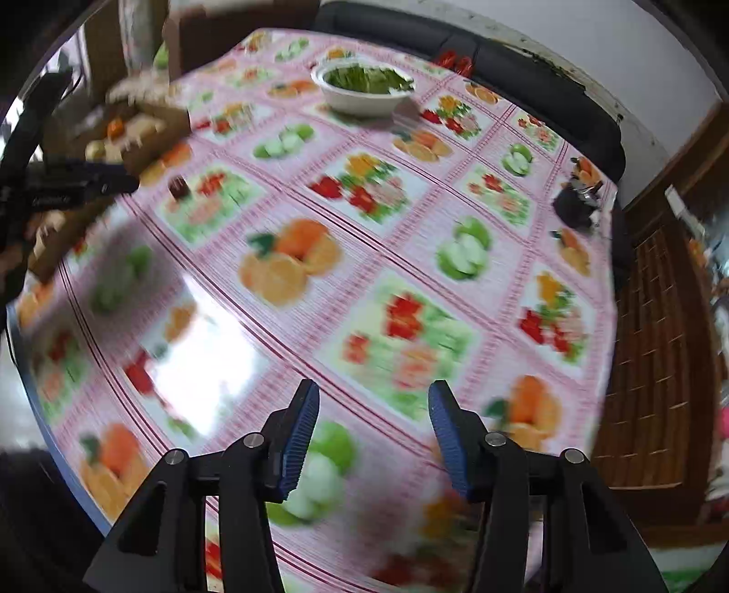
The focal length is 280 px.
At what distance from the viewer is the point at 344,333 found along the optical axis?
21.1cm

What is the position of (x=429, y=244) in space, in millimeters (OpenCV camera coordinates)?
(55, -66, 258)

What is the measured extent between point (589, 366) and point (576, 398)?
4.4cm

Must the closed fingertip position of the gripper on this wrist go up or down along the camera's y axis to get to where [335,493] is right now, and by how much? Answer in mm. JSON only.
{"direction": "down", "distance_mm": 86}

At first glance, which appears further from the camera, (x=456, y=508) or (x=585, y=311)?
(x=585, y=311)

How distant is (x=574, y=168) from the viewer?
1.180 ft

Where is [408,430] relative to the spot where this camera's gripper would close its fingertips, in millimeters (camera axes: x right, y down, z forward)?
(26, 48, 63)

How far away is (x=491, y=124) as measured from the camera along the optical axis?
1.173 ft

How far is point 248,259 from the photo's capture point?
0.220 meters

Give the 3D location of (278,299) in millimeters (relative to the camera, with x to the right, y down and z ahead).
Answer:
(-73, -11, 212)

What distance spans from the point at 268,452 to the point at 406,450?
0.457 ft

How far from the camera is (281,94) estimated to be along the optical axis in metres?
0.328

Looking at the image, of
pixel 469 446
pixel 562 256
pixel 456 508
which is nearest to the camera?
pixel 469 446

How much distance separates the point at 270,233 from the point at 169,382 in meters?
0.153

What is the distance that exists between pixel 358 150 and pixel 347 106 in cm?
8.5

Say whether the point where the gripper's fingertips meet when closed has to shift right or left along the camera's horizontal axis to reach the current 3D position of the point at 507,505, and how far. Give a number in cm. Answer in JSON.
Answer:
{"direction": "right", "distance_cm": 3.0}

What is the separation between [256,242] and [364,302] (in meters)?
0.110

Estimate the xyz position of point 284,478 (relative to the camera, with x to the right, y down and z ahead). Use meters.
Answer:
(-0.024, 0.045, 0.065)

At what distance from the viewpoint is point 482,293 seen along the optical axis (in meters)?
0.246

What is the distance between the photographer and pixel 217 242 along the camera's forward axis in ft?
0.723

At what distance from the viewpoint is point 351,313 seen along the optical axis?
219 mm

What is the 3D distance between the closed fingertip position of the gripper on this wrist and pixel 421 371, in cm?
8.9

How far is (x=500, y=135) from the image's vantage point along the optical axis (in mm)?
356

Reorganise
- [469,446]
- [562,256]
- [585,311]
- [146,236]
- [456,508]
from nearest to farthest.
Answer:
[469,446]
[456,508]
[146,236]
[585,311]
[562,256]

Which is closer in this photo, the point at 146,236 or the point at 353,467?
the point at 353,467

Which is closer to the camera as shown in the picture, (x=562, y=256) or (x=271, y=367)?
(x=271, y=367)

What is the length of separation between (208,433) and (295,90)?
0.482 meters
